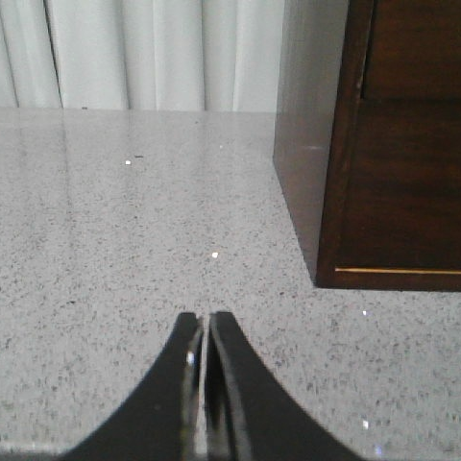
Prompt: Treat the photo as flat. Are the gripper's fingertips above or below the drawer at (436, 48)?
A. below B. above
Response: A.

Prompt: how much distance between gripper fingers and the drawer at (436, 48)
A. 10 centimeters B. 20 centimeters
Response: B.

